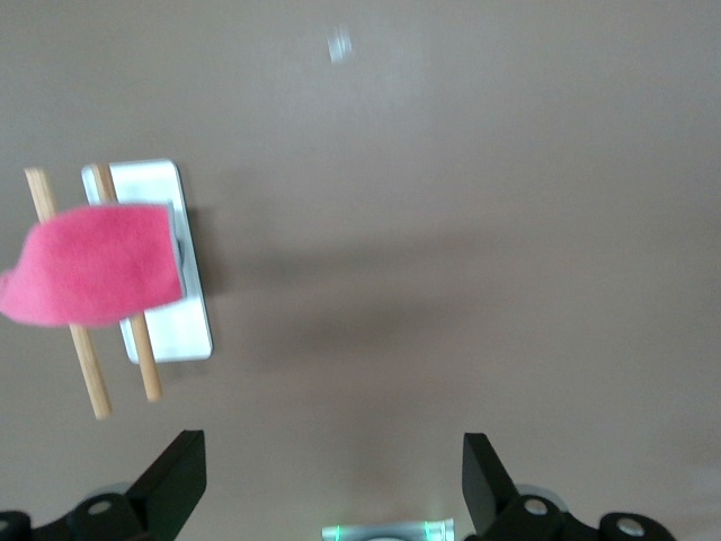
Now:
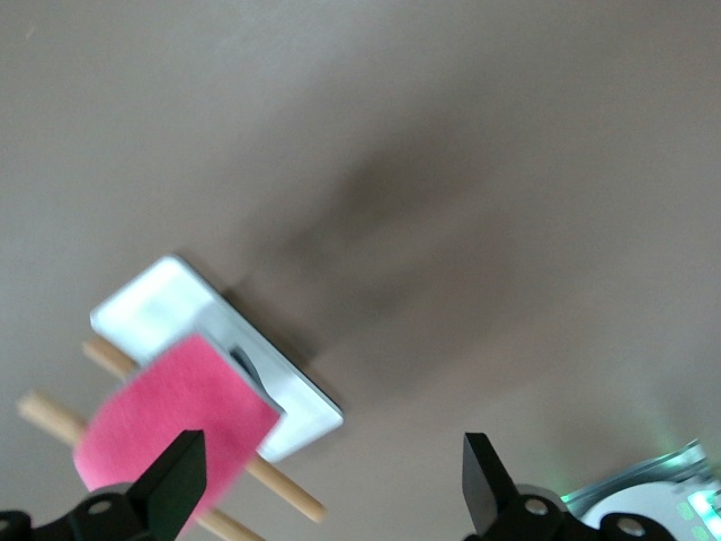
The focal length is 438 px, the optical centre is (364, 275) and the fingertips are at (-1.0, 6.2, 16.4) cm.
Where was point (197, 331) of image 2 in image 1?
[166, 208]
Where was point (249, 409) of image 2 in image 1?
[165, 278]
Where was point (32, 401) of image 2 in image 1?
[36, 174]
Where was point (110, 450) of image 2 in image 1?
[66, 234]
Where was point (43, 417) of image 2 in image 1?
[37, 188]
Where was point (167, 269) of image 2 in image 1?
[165, 169]
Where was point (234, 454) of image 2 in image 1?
[137, 298]
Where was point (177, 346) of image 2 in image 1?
[147, 207]
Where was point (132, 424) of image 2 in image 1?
[88, 232]
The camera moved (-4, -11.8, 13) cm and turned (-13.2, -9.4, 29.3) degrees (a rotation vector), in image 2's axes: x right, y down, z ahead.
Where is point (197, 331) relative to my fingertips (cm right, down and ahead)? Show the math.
In image 1: (166, 208)
Lens distortion: small
With the camera's turn undone = (166, 208) rotated by (13.2, 9.4, -29.3) degrees = (208, 199)
Shift in y = 199 - 331 = -132 px
Pixels from centre = 199 - 275 = -76 px
Depth = (focal length * move down - pixels from centre * move ahead) / shift = (438 * (-11.8) - (-76) * 13) / (-132) = (-5168.4 - (-988)) / (-132) = -4180.4 / (-132) = 31.7 cm
Right of the camera = (x - centre x) * depth / focal length = (197 - 364) * 31.7 / 438 = -12.1 cm
Down from the camera = (y - centre y) * depth / focal length = (331 - 275) * 31.7 / 438 = 4.1 cm
Offset = (right, down, depth) - fingertips = (-12.1, 4.1, 31.7) - (-1.0, 6.2, 16.4) = (-11.1, -2.1, 15.3) cm
Would the fingertips close on that exact spot? no
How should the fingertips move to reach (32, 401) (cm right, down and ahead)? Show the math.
In image 1: (36, 174)
Lens distortion: small
With the camera's turn undone = (36, 174) rotated by (13.2, 9.4, -29.3) degrees = (95, 232)
Shift in y = 232 - 401 = -169 px
Pixels from centre = 232 - 275 = -43 px
Depth = (focal length * move down - pixels from centre * move ahead) / shift = (438 * (-11.8) - (-43) * 13) / (-169) = (-5168.4 - (-559)) / (-169) = -4609.4 / (-169) = 27.3 cm
Right of the camera ~ -20.9 cm
Down from the camera ~ 8.0 cm
Offset = (right, down, depth) - fingertips = (-20.9, 8.0, 27.3) - (-1.0, 6.2, 16.4) = (-19.9, 1.8, 10.9) cm
Would the fingertips close on that exact spot? no
